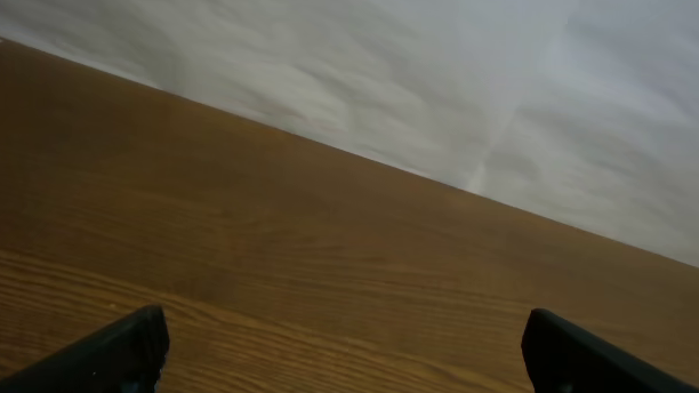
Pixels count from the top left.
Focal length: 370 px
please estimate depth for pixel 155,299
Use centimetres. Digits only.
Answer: 28.3
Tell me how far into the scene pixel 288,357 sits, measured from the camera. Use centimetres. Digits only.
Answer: 28.2
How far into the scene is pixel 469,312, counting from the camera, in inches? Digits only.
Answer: 15.8
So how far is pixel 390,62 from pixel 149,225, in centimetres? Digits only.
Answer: 42.1
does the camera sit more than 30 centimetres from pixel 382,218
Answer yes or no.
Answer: Yes
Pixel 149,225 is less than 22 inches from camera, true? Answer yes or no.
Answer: Yes
